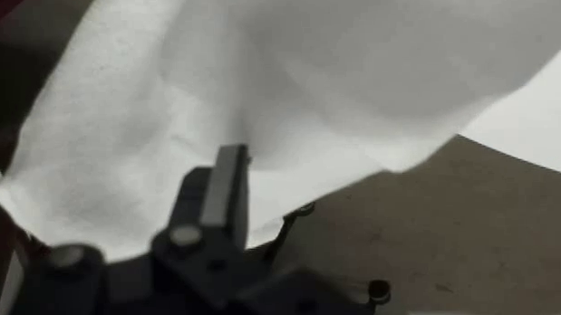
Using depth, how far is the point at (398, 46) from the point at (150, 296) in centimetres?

7.0 cm

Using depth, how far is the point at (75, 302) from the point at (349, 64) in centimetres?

7.5 cm

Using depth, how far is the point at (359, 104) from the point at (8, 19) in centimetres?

166.8 cm

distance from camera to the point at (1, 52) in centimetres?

172.0 cm

